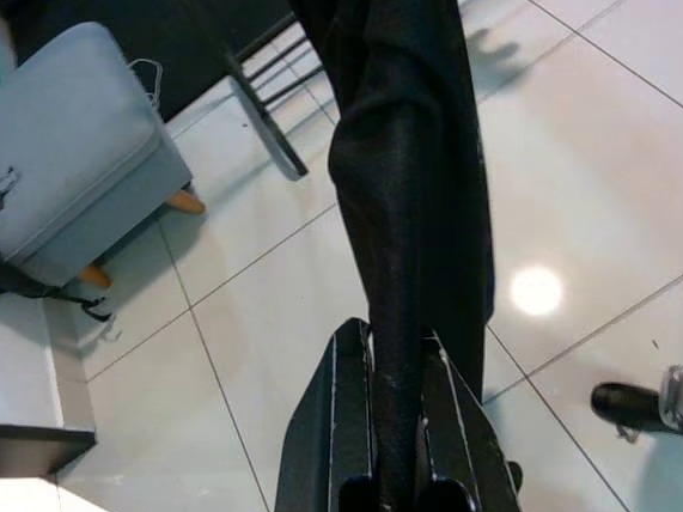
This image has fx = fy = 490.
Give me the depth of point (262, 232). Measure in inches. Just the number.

46.4

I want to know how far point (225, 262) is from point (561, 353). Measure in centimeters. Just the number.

76.8

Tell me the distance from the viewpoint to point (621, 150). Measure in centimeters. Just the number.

96.8

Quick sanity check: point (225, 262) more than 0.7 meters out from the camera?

yep

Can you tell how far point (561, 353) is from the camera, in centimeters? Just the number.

87.5

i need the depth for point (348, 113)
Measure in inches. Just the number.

4.3

